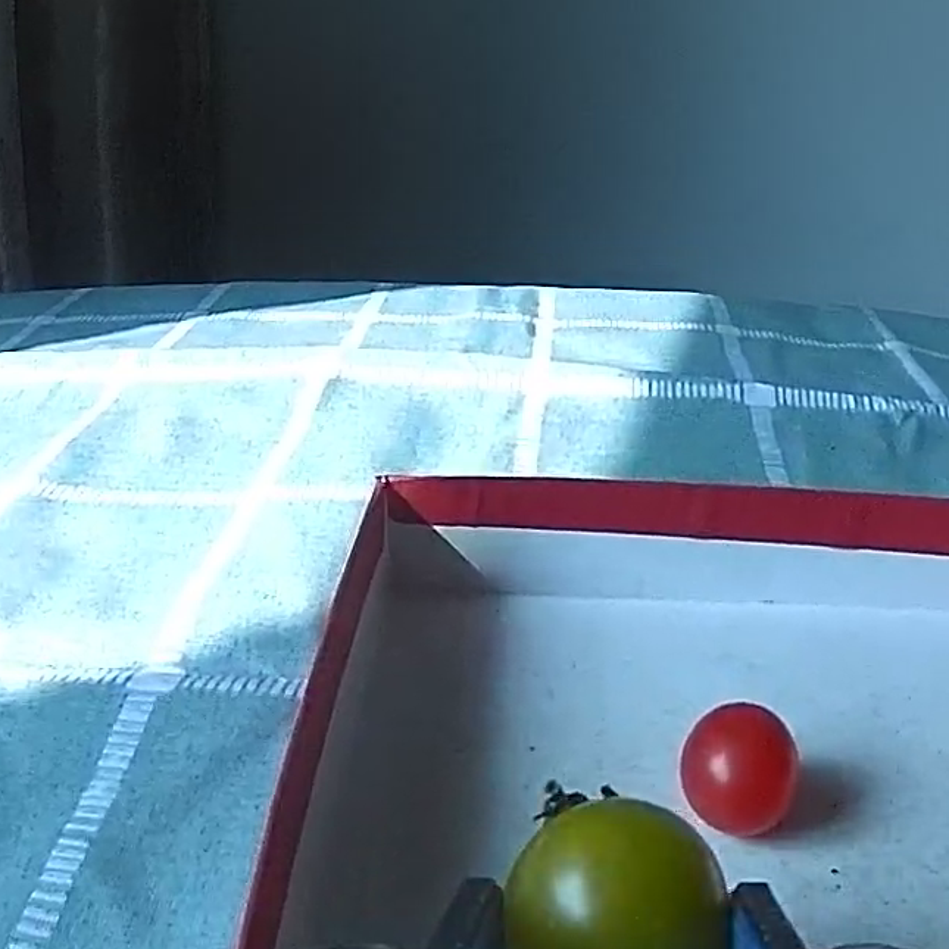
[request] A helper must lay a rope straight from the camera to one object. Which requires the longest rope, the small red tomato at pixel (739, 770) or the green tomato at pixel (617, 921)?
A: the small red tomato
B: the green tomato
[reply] A: the small red tomato
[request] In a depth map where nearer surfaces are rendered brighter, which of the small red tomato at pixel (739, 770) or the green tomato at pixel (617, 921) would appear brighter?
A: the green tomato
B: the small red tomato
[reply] A: the green tomato
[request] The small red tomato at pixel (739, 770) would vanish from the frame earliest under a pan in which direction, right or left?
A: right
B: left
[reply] B: left
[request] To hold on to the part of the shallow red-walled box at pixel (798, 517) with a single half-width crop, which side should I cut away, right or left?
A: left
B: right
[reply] A: left
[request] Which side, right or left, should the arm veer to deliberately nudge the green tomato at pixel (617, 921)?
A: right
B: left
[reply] A: right
